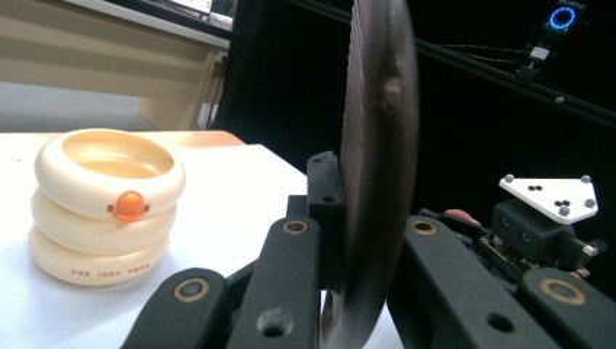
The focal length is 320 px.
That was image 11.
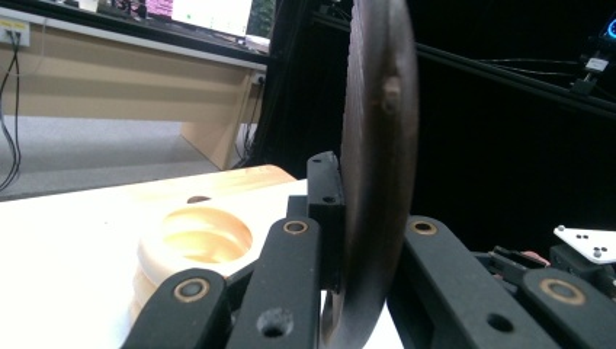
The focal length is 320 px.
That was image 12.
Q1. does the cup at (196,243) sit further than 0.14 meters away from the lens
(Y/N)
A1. Y

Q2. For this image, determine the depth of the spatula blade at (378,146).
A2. I'd estimate 0.057 meters.

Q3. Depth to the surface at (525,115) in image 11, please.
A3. Looks like 0.976 meters.

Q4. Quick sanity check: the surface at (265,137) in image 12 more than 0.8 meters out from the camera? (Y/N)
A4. Y

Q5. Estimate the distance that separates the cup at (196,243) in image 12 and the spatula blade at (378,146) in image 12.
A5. About 0.270 meters, straight-line.

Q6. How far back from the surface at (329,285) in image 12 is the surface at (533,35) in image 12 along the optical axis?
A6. Just about 0.888 meters.

